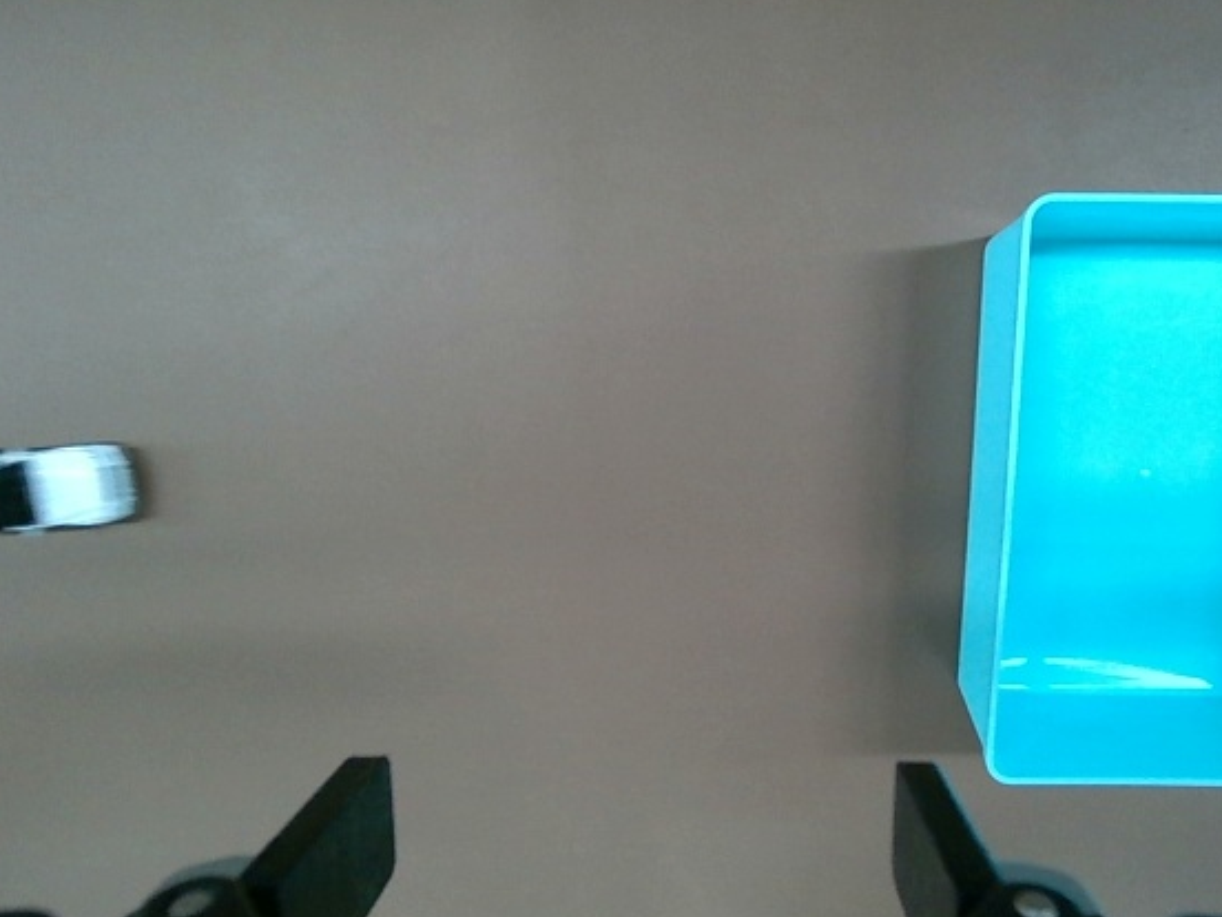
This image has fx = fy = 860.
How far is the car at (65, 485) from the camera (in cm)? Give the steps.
True size ≈ 5.3 cm
Opposite edges: (63, 445), (69, 527)
Size in the image = √((69 - 63)² + (527 - 445)²) = 82 px
Depth = focal length · true size / size in the image = 860 · 5.3 / 82 = 55.6 cm
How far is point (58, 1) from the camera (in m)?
0.529
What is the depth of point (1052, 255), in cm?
53.7
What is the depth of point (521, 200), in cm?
54.0
